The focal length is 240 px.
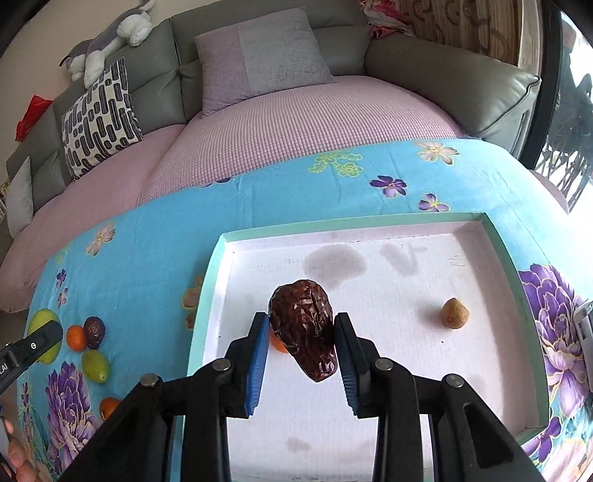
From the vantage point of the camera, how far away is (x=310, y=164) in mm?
345

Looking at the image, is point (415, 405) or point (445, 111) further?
point (445, 111)

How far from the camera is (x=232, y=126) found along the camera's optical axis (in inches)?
19.57

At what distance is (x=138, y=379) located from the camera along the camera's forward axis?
182mm

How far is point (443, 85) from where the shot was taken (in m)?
0.41

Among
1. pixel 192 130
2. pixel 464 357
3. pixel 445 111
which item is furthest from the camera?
pixel 192 130

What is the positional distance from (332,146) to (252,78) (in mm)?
398

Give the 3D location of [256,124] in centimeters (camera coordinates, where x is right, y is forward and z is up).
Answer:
(-8.5, 47.3, 25.3)

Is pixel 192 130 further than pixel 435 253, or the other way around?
pixel 192 130

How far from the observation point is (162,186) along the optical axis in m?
0.44

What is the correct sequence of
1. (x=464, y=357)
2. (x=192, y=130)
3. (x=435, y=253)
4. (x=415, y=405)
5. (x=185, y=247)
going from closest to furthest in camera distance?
(x=415, y=405), (x=464, y=357), (x=435, y=253), (x=185, y=247), (x=192, y=130)

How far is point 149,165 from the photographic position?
56.8 cm

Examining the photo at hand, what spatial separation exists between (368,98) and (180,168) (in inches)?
17.42

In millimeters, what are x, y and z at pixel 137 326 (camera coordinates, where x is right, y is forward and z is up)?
(-186, 223, -96)

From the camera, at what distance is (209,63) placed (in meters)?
0.58

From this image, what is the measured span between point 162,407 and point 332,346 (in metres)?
0.09

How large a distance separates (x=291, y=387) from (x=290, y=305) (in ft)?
0.32

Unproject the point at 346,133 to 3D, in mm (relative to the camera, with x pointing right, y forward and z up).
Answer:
(90, 406, 199)

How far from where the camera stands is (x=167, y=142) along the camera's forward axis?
2.228ft

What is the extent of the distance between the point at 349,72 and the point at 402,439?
970 mm

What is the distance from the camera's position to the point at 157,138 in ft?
2.24

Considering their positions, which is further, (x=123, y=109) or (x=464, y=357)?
(x=123, y=109)

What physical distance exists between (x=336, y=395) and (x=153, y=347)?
0.19 metres
